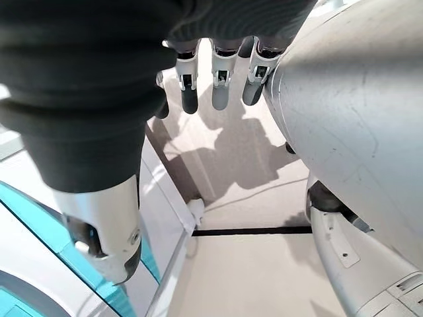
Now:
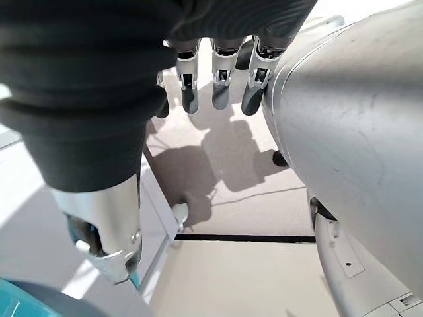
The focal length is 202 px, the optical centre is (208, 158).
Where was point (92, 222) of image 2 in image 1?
on the gripper
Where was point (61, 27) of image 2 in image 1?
on the gripper
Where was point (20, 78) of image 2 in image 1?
on the gripper
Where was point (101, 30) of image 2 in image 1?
on the gripper
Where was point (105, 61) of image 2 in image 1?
on the gripper
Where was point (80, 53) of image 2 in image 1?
on the gripper
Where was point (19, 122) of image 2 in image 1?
on the gripper
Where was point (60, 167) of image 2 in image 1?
on the gripper
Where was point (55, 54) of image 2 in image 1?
on the gripper
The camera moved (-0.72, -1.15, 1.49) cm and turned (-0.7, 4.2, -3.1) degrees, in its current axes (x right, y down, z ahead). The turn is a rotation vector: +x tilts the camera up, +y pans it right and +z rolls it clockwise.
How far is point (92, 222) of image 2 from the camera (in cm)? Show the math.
Match in image 1: it moves with the camera, so can't triangulate
Depth by eye ≈ 6.6 cm
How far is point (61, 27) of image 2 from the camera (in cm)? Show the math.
Match in image 1: it moves with the camera, so can't triangulate
Depth by eye ≈ 3.9 cm
